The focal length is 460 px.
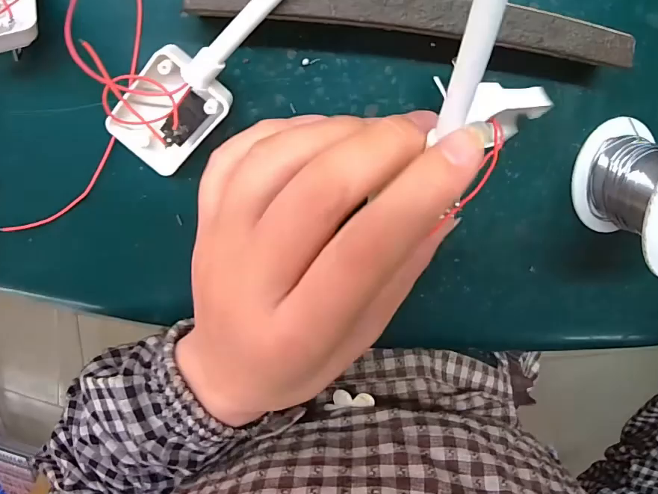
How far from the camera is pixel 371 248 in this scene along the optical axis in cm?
11.8

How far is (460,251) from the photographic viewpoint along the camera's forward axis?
0.227 meters

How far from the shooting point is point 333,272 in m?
0.122

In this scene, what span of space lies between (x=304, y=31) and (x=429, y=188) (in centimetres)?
10.2

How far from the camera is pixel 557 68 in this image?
0.191 m

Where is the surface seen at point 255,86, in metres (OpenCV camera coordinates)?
(-0.031, -0.067, 0.184)

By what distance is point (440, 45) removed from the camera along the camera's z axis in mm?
183

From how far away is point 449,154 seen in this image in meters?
0.121

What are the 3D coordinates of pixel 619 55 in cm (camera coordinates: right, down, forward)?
(13.3, -8.1, 16.4)

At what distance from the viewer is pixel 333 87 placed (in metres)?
0.189

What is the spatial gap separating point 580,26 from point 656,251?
0.105 metres

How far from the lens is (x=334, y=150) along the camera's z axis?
12.9 cm

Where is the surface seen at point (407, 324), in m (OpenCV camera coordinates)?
(0.042, 0.043, 0.248)

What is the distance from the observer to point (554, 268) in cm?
24.0
